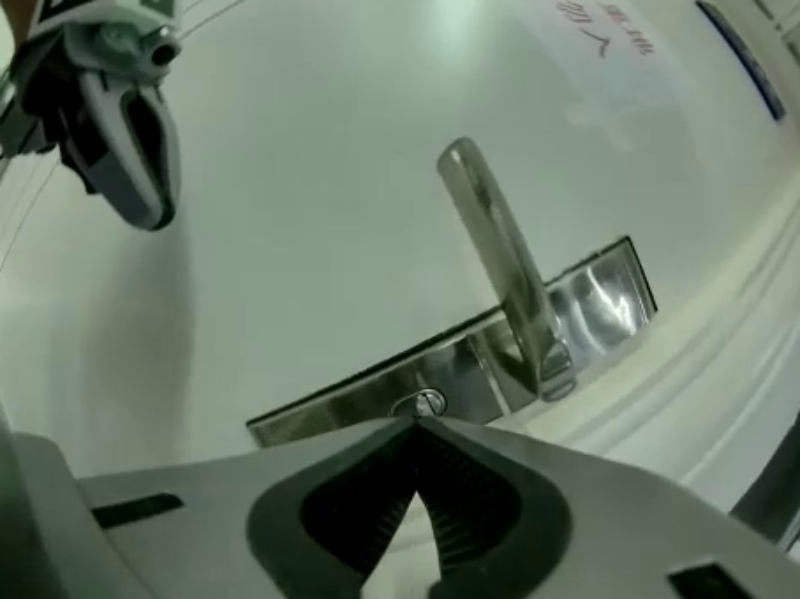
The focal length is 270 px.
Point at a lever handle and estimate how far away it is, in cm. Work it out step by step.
Location: (494, 245)
Edges: (488, 277), (533, 257)
Span in pixels = sqrt((533 - 488)^2 + (277 - 257)^2) = 49 px
Real span: about 2.2 cm
Depth = focal length * real span / span in pixels = 270 * 2.2 / 49 = 12.1 cm
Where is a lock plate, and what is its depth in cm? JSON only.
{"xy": [612, 295], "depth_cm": 17.0}
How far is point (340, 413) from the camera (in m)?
0.168
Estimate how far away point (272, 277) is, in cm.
18.0
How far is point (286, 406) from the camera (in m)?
0.175
